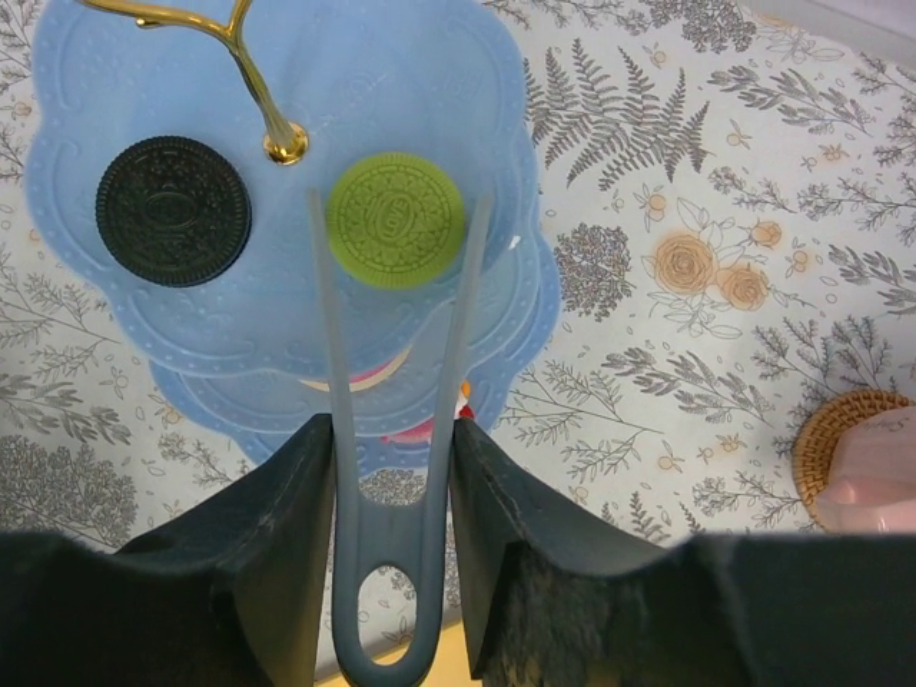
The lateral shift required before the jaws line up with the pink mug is 25.0 centimetres to the right.
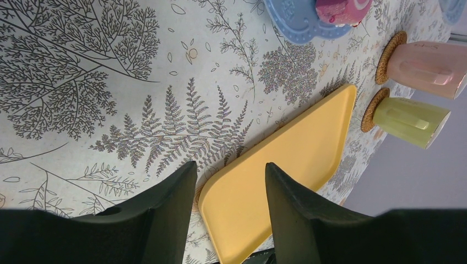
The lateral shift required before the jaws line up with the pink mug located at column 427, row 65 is 30.8 centimetres to the right.
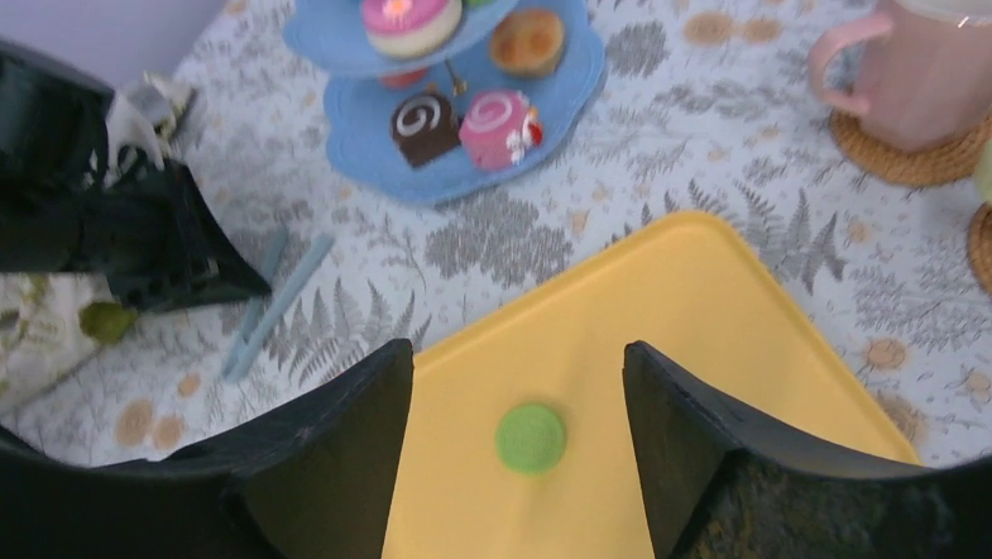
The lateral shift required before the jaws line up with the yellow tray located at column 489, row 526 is 1.7 centimetres to the left.
